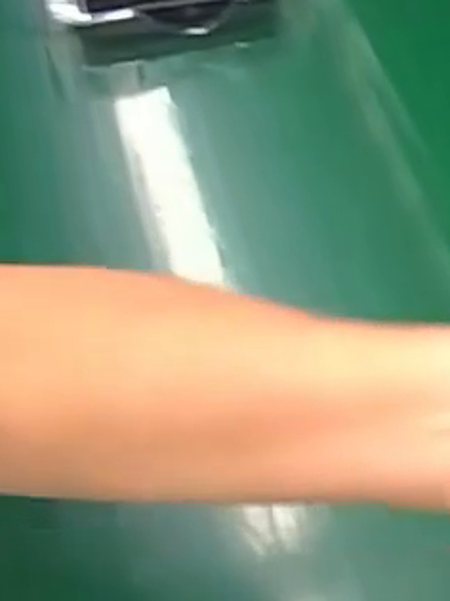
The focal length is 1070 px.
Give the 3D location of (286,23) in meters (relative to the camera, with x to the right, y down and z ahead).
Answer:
(0.042, -0.194, 0.734)

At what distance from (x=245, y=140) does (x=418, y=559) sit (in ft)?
1.274

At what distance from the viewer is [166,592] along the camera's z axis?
1.722ft

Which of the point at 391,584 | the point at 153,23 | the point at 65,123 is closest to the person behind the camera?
the point at 391,584

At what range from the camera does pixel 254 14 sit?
0.729m

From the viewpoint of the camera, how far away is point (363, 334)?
0.360m

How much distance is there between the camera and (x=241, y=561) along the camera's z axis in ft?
1.697

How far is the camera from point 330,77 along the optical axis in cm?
77.3

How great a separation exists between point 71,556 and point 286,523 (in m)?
0.101

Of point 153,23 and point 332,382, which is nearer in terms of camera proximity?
point 332,382

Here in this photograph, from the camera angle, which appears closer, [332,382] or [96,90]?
[332,382]

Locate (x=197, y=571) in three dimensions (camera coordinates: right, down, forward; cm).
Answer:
(-1.2, 12.4, 52.1)

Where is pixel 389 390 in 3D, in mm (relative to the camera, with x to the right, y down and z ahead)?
(53, 29, 349)

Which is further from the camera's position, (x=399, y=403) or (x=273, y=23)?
(x=273, y=23)

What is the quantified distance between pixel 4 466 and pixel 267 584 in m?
0.173

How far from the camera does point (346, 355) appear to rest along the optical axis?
0.354 m

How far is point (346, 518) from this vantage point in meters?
0.506

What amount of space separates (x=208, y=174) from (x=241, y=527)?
365mm

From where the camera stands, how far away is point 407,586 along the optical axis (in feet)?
1.662

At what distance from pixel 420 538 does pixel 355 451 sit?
0.169 m

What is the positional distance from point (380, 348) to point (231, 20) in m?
0.433

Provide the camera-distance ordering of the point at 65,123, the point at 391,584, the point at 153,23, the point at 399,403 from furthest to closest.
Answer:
the point at 65,123 → the point at 153,23 → the point at 391,584 → the point at 399,403

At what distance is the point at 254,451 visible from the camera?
0.359 m
